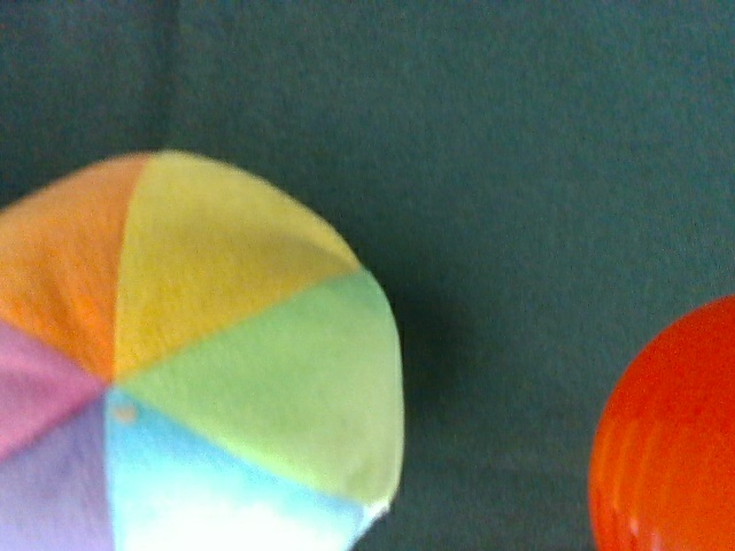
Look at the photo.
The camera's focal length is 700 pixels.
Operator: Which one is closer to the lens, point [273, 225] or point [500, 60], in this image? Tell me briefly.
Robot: Weighing point [273, 225] against point [500, 60] for camera distance, the nearer is point [273, 225].
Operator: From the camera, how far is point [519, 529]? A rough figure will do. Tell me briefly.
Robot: The distance from the camera to point [519, 529] is 21 centimetres.
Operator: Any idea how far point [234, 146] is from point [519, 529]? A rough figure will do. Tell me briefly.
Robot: The real-world distance between point [234, 146] and point [519, 529] is approximately 15 centimetres.
